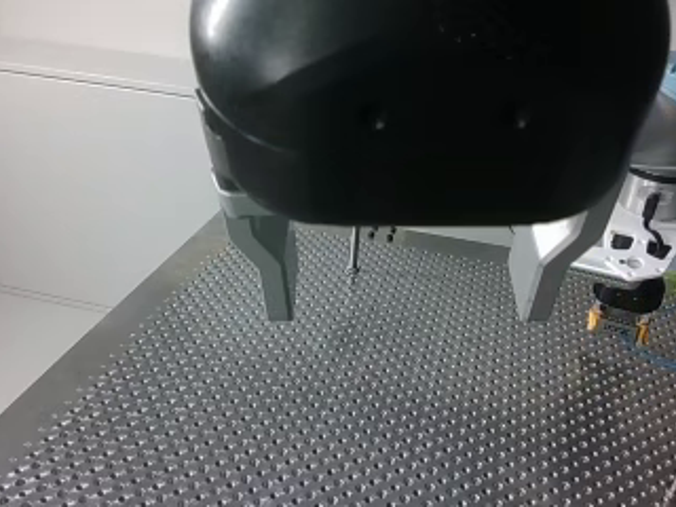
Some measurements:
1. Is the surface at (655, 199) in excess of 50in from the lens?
nope
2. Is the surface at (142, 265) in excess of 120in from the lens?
nope
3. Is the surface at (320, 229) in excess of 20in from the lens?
yep
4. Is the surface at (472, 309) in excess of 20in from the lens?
yep
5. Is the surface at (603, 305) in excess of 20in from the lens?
yep
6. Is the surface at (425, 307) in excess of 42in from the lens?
nope
